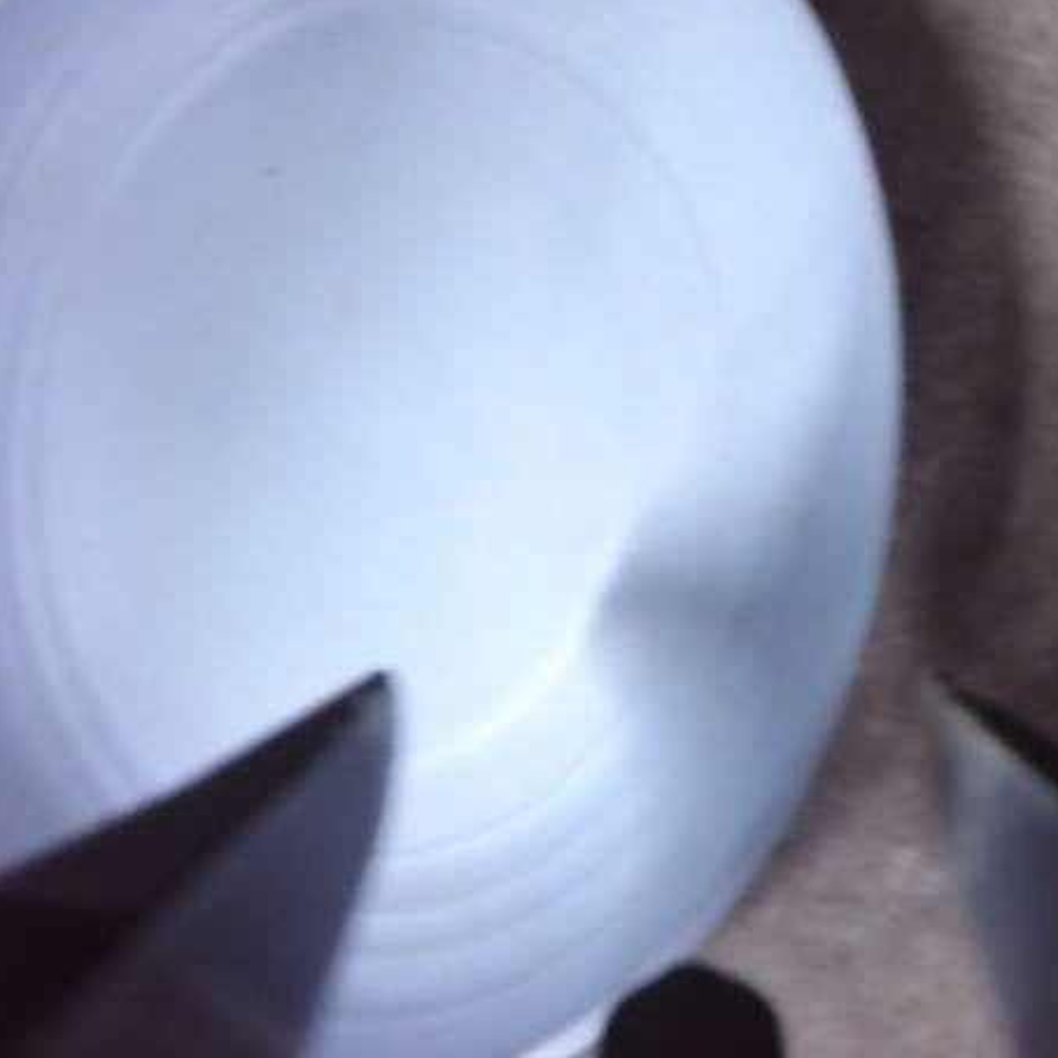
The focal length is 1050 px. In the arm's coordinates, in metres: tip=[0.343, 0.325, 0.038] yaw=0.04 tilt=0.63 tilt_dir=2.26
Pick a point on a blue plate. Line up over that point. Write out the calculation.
Blue plate: pixel (383, 406)
Going straight down, the gripper lands at: (711, 692)
Error right in the image: about -0.058 m
Error up in the image: about 0.044 m
Image right, in the arm's axes = (cos(yaw), sin(yaw)) = (cos(0.04), sin(0.04)) = (0.999, 0.040)
Image up, in the arm's axes = (-sin(yaw), cos(yaw)) = (-0.040, 0.999)
Move = error right * image right + error up * image up = -0.058 * (0.999, 0.040) + 0.044 * (-0.040, 0.999) = (-0.060, 0.042) m
Goal = tip + move = (0.343, 0.325) + (-0.060, 0.042) = (0.283, 0.367) m
Length of the move = sqrt((-0.060)^2 + 0.042^2) = 0.073 m
Already lined up (within 0.02 m)? 0.073 >= 0.02, so no
